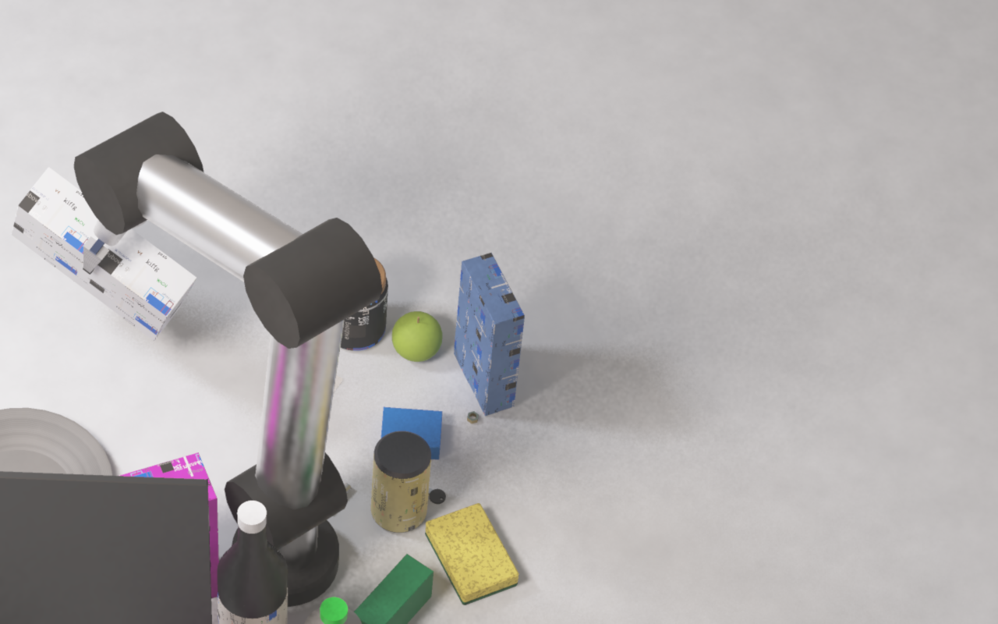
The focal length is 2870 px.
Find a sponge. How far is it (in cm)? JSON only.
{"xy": [472, 554], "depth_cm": 332.0}
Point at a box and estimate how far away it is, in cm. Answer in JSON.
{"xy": [121, 271], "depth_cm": 325.8}
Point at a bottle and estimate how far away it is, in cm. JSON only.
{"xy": [252, 574], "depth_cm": 305.9}
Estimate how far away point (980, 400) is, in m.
3.532
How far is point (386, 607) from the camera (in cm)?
323.3
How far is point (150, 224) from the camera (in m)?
3.614
